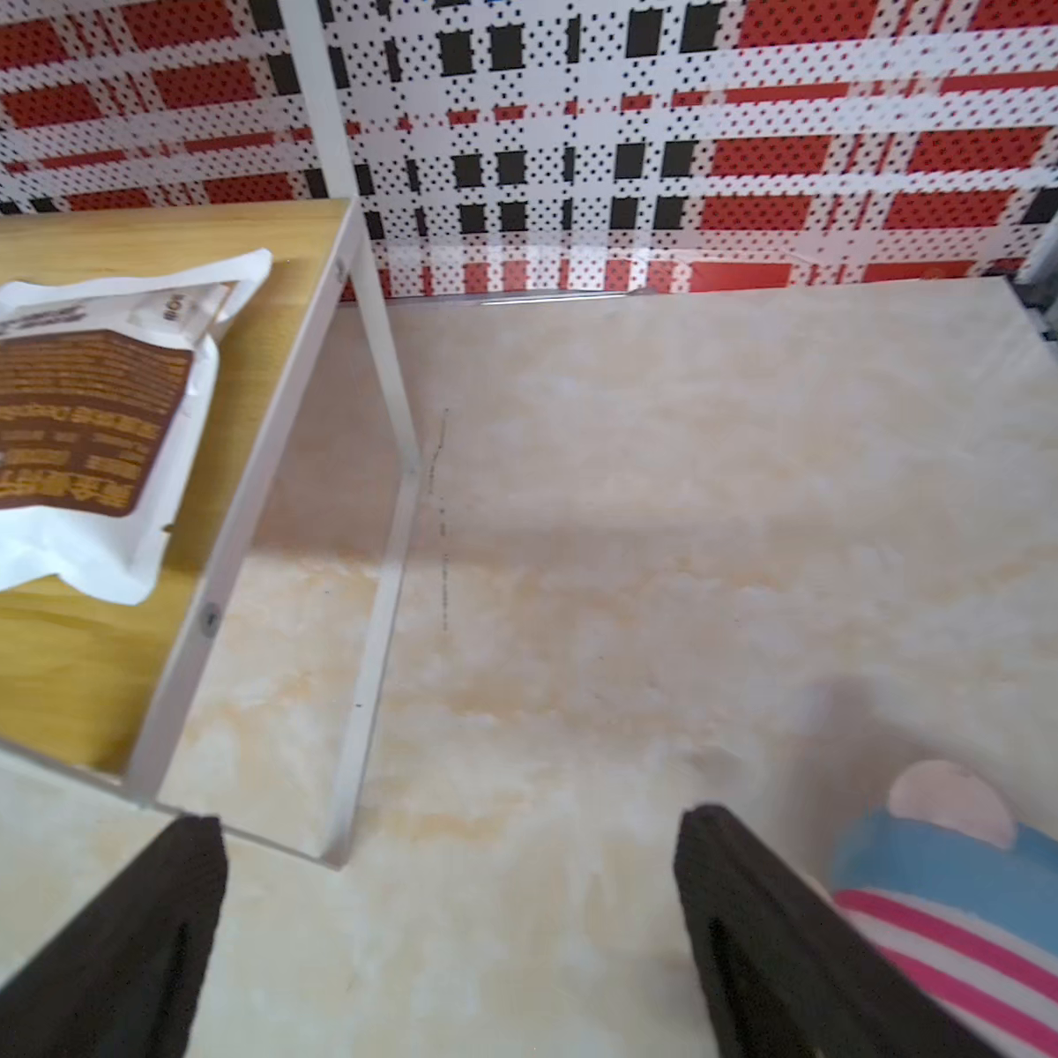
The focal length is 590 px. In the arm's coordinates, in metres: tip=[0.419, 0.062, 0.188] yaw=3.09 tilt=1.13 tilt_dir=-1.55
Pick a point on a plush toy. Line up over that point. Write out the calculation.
Plush toy: pixel (981, 905)
Spot straight below the gripper: (507, 951)
Error right in the picture ≈ 0.138 m
Error up in the picture ≈ 0.005 m
Picture right, in the arm's axes = (cos(yaw), sin(yaw)) = (cos(3.09), sin(3.09)) = (-0.999, 0.052)
Picture up, in the arm's axes = (-sin(yaw), cos(yaw)) = (-0.052, -0.999)
Move = error right × picture right + error up × picture up = 0.138 × (-0.999, 0.052) + 0.005 × (-0.052, -0.999) = (-0.138, 0.002) m
Target = tip + move = (0.419, 0.062) + (-0.138, 0.002) = (0.281, 0.064) m
Distance to move = √((-0.138)² + 0.002²) = 0.138 m
Lined up before moving (within 0.02 m)? 0.138 ≥ 0.02, so no
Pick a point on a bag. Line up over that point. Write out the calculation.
Bag: pixel (23, 472)
Spot straight below the gripper: (507, 951)
Error right in the picture ≈ -0.097 m
Error up in the picture ≈ 0.072 m
Picture right, in the arm's axes = (cos(yaw), sin(yaw)) = (cos(3.09), sin(3.09)) = (-0.999, 0.052)
Picture up, in the arm's axes = (-sin(yaw), cos(yaw)) = (-0.052, -0.999)
Move = error right × picture right + error up × picture up = -0.097 × (-0.999, 0.052) + 0.072 × (-0.052, -0.999) = (0.093, -0.077) m
Target = tip + move = (0.419, 0.062) + (0.093, -0.077) = (0.512, -0.015) m
Distance to move = √(0.093² + (-0.077)²) = 0.121 m
Lined up before moving (within 0.02 m)? 0.121 ≥ 0.02, so no
